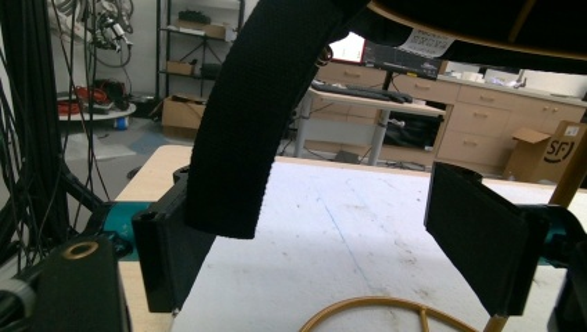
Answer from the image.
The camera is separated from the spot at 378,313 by 21.1 cm.
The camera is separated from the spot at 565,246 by 7.0 cm.
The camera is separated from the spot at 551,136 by 266.7 cm.
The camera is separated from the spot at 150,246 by 7.2 cm.
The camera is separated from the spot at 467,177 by 8.7 cm.
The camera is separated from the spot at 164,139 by 254.2 cm.
